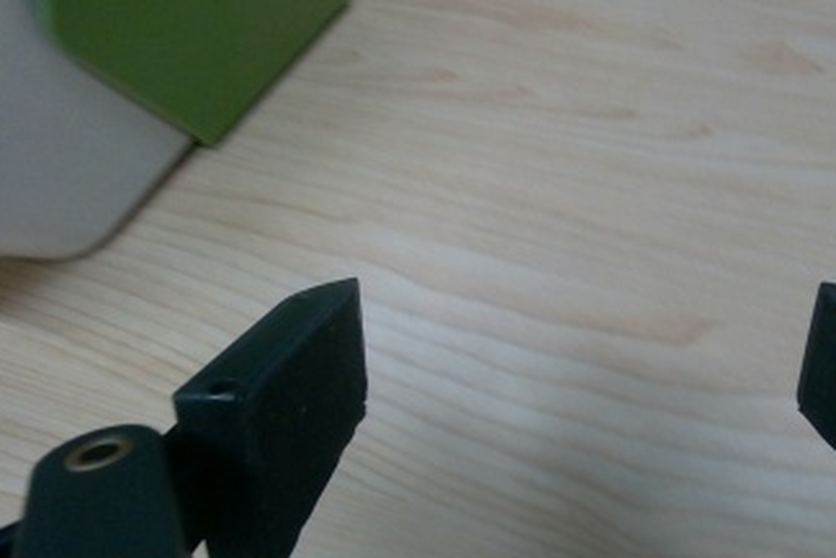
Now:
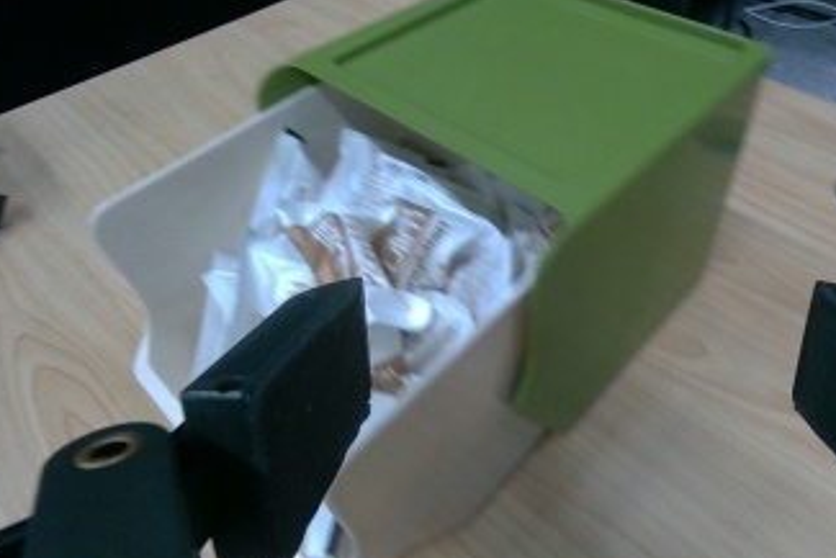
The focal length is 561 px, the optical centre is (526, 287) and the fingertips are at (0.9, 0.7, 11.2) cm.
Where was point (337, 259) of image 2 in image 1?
out of view
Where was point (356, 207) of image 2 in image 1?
out of view
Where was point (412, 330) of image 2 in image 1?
out of view
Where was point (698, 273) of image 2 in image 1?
[344, 3]
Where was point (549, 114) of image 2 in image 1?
out of view
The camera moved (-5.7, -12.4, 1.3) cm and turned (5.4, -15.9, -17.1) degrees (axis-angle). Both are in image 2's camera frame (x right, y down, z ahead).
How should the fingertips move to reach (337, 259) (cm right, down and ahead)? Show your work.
Match in image 1: out of view, so can't triangulate
Depth by eye: about 19.1 cm
Right of the camera = (x - centre x) * depth / focal length = (337 - 526) * 19.1 / 561 = -6.4 cm
Down from the camera = (y - centre y) * depth / focal length = (259 - 287) * 19.1 / 561 = -1.0 cm
Offset = (right, down, depth) - fingertips = (-6.4, -1.0, 19.1) - (0.9, 0.7, 11.2) = (-7.3, -1.7, 7.9) cm
Between the fingers? no
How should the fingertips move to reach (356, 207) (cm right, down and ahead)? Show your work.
Match in image 1: out of view, so can't triangulate
Depth by eye: about 21.6 cm
Right of the camera = (x - centre x) * depth / focal length = (356 - 526) * 21.6 / 561 = -6.5 cm
Down from the camera = (y - centre y) * depth / focal length = (207 - 287) * 21.6 / 561 = -3.1 cm
Offset = (right, down, depth) - fingertips = (-6.5, -3.1, 21.6) - (0.9, 0.7, 11.2) = (-7.4, -3.8, 10.4) cm
Between the fingers? no
